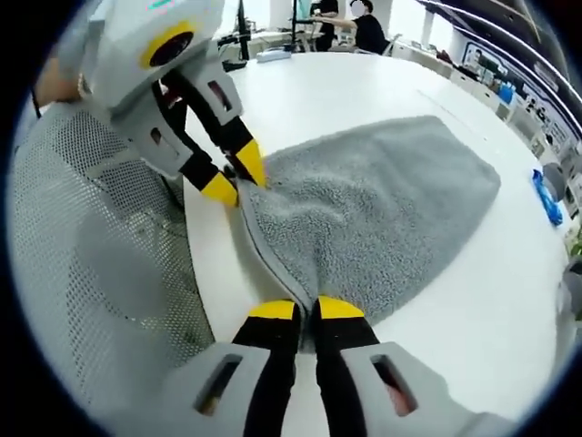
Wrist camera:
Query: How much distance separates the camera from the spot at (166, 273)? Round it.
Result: The depth is 12 centimeters.
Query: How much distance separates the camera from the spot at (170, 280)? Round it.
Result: The depth is 12 centimeters.
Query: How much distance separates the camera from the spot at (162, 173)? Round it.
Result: The depth is 10 centimeters.
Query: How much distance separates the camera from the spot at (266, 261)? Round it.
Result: The depth is 12 centimeters.
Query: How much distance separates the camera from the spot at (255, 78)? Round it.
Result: The depth is 38 centimeters.
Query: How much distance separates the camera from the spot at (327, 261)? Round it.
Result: The depth is 13 centimeters.
